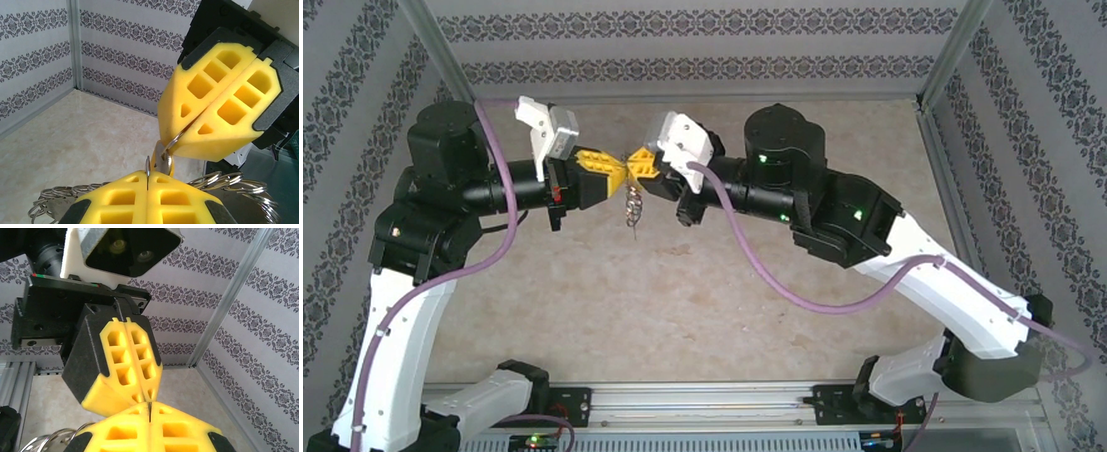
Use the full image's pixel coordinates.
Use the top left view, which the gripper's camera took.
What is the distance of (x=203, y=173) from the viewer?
2.183ft

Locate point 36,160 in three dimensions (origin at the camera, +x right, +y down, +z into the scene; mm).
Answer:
(-361, 155, 602)

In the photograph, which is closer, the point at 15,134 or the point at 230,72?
the point at 230,72

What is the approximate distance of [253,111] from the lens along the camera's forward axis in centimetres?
8.4

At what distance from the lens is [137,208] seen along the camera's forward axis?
2.34 inches

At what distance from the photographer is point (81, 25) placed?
83.8 cm

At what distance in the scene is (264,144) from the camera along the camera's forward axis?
137 millimetres

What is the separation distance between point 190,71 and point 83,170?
59.5 centimetres

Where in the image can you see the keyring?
(174, 139)

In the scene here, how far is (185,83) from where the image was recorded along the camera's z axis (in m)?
0.088

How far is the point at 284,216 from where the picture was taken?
0.581 m

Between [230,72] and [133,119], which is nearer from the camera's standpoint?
[230,72]

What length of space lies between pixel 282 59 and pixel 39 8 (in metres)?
0.819

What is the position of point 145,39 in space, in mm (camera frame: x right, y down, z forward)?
(-2, -313, 773)

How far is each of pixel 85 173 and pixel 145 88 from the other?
0.483 m

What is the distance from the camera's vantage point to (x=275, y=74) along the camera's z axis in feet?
0.296

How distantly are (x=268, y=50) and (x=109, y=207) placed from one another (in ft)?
0.347

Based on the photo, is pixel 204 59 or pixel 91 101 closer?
pixel 204 59
